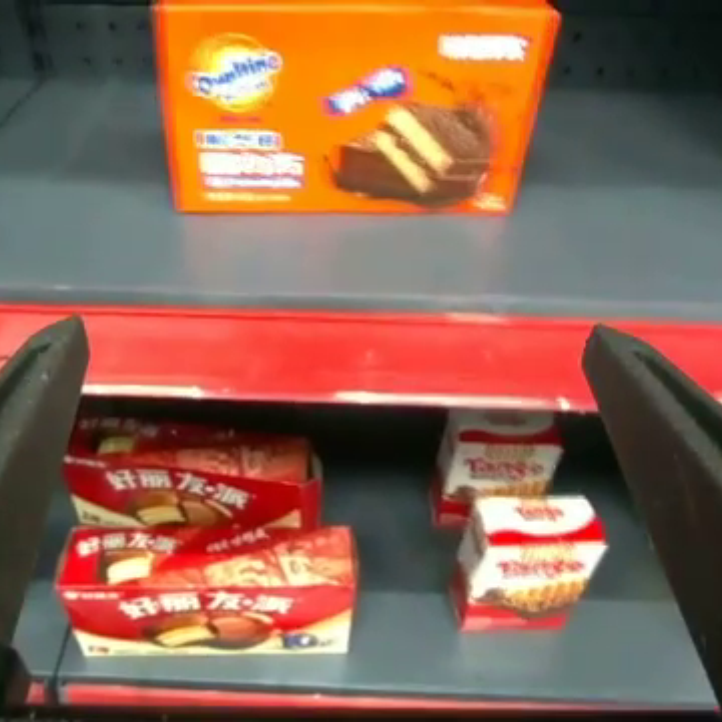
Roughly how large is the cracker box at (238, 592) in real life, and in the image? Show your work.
True size ≈ 22.6 cm
Endpoints: (59, 592), (353, 592)
Apparent size = 353 - 59 = 294 px
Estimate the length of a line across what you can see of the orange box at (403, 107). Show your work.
True size ≈ 17.4 cm
Endpoints: (163, 107), (536, 107)
Apparent size = 536 - 163 = 373 px
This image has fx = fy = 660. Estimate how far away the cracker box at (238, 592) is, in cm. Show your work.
Distance from the camera = focal length * true size / apparent size = 660 * 22.6 / 294 = 50.7 cm
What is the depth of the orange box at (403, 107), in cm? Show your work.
Distance from the camera = focal length * true size / apparent size = 660 * 17.4 / 373 = 30.8 cm
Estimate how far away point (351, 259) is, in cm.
30.9
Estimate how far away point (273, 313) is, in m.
0.286
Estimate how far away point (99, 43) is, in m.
0.493
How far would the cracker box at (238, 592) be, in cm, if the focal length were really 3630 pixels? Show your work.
Distance from the camera = focal length * true size / apparent size = 3630 * 22.6 / 294 = 279.0 cm
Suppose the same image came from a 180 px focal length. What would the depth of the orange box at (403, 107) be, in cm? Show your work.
Distance from the camera = focal length * true size / apparent size = 180 * 17.4 / 373 = 8.4 cm
